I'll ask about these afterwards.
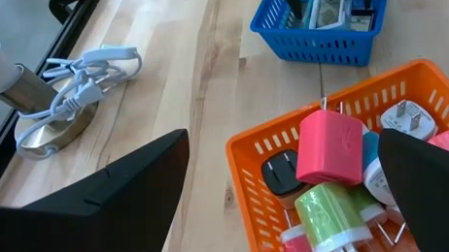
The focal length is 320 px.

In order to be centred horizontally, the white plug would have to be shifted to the left.
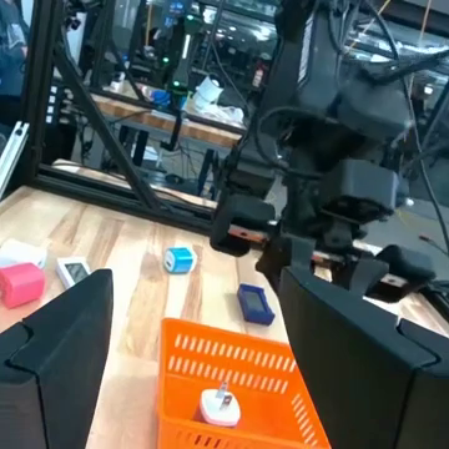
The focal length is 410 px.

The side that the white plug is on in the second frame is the left.
